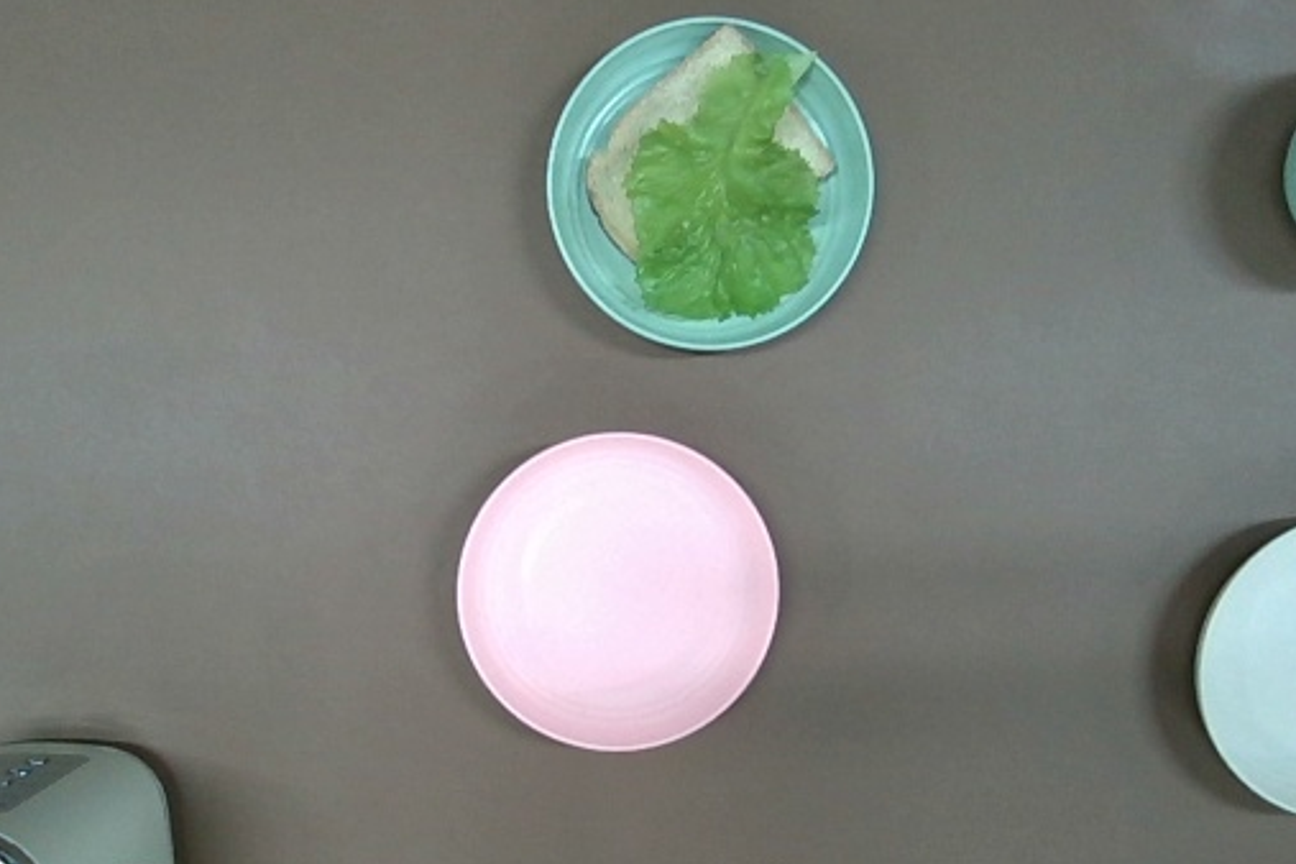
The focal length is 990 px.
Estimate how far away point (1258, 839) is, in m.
0.66
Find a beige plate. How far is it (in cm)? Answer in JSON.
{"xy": [1276, 671], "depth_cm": 63.7}
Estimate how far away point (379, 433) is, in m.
0.63
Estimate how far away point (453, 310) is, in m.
0.63
